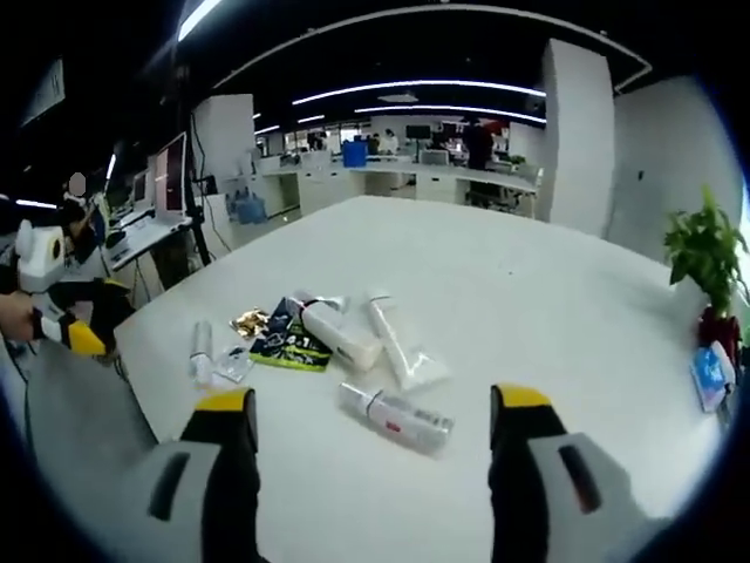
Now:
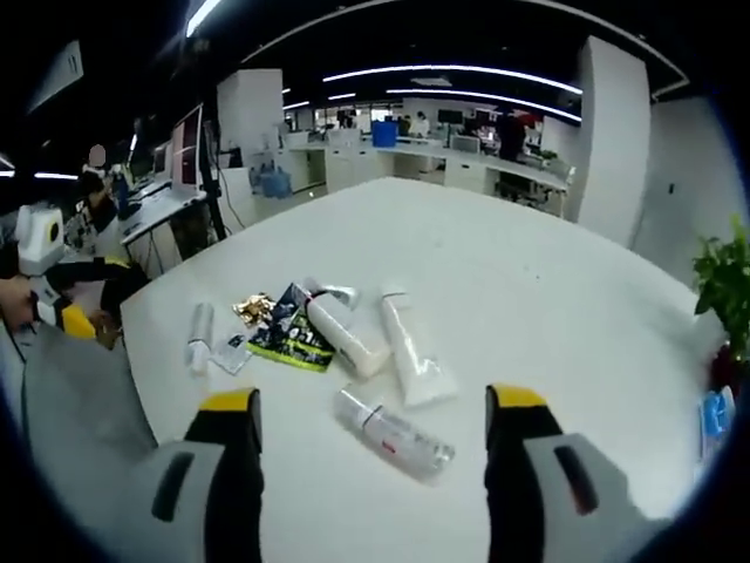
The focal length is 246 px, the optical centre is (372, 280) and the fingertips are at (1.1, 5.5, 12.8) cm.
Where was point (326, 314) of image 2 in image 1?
[320, 319]
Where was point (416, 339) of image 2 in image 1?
[404, 333]
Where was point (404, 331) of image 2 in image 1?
[390, 327]
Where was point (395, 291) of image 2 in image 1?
[380, 295]
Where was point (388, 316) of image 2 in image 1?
[375, 316]
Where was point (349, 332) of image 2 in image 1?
[343, 333]
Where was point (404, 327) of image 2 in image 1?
[390, 325]
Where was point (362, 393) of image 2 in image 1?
[362, 384]
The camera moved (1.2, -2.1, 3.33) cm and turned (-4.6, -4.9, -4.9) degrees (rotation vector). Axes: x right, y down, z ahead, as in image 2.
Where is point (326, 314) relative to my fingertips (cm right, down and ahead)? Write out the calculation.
Same point in image 1: (320, 319)
Lens distortion: small
With the camera's turn undone = (320, 319) rotated by (4.6, 4.9, 4.9) degrees = (340, 295)
Shift in y = 295 - 314 = -19 px
Pixels from centre = 295 - 280 = 15 px
Depth = (focal length × move down - pixels from centre × move ahead) / shift = (246 × (-2.1) - 15 × 3.33) / (-19) = (-516.6 - 49.95) / (-19) = -566.55 / (-19) = 29.8 cm
Right of the camera ≈ -5.7 cm
Down from the camera ≈ 4.2 cm
Offset = (right, down, depth) - fingertips = (-5.7, 4.2, 29.8) - (1.1, 5.5, 12.8) = (-6.8, -1.3, 17.0) cm
Between the fingers? no
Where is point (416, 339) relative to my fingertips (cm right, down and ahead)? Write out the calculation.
Same point in image 1: (404, 333)
Lens distortion: small
With the camera's turn undone = (404, 333) rotated by (4.6, 4.9, 4.9) degrees = (421, 317)
Shift in y = 317 - 339 = -22 px
Pixels from centre = 317 - 280 = 37 px
Depth = (focal length × move down - pixels from centre × move ahead) / shift = (246 × (-2.1) - 37 × 3.33) / (-22) = (-516.6 - 123.21) / (-22) = -639.81 / (-22) = 29.1 cm
Right of the camera ≈ 5.3 cm
Down from the camera ≈ 7.3 cm
Offset = (right, down, depth) - fingertips = (5.3, 7.3, 29.1) - (1.1, 5.5, 12.8) = (4.2, 1.8, 16.3) cm
Between the fingers? no
